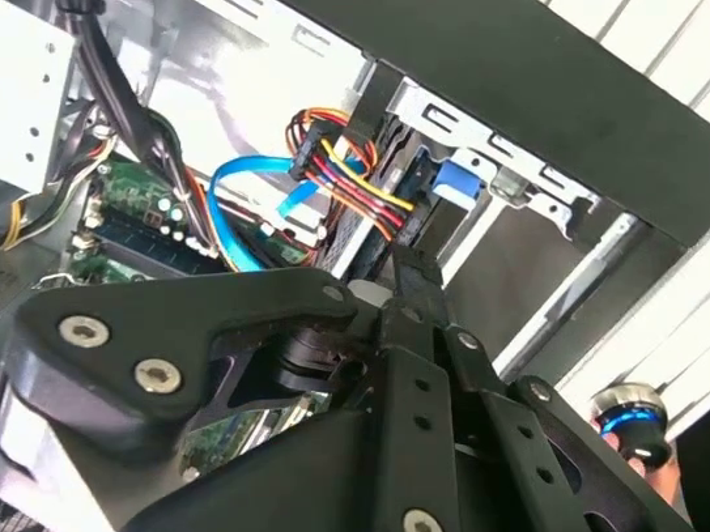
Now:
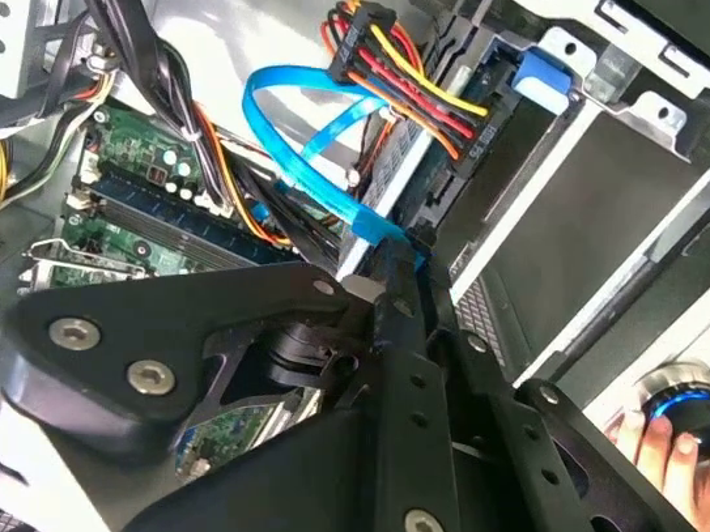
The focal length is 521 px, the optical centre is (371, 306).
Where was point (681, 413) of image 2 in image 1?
[627, 431]
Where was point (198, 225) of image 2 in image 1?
[188, 264]
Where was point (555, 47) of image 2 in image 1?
[463, 161]
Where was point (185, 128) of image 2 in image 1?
[176, 189]
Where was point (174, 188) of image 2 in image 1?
[168, 231]
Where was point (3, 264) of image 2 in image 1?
[16, 298]
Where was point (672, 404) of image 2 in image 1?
[619, 421]
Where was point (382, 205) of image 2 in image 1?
[339, 265]
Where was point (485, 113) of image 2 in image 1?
[412, 208]
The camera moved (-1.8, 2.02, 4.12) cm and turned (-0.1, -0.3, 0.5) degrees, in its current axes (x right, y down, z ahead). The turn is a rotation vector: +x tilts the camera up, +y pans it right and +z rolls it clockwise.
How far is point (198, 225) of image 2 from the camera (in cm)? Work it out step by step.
Same point in image 1: (188, 264)
Lens distortion: small
With the camera's turn undone = (188, 264) rotated by (0.1, 0.3, -0.5) degrees = (191, 265)
Shift in y = 265 - 225 = 40 px
Pixels from centre = 265 - 306 = -41 px
Depth = (focal length * move down - pixels from centre * move ahead) / shift = (521 * 2.02 - (-41) * 4.12) / 40 = (1052.42 - (-168.92)) / 40 = 1221.34 / 40 = 30.5 cm
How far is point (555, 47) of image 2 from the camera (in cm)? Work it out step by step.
Same point in image 1: (463, 161)
Lens distortion: small
With the camera's turn undone = (463, 161) rotated by (0.1, 0.3, -0.5) degrees = (465, 159)
Shift in y = 159 - 47 = 112 px
Pixels from centre = 159 - 306 = -147 px
Depth = (focal length * move down - pixels from centre * move ahead) / shift = (521 * 2.02 - (-147) * 4.12) / 112 = (1052.42 - (-605.64)) / 112 = 1658.06 / 112 = 14.8 cm
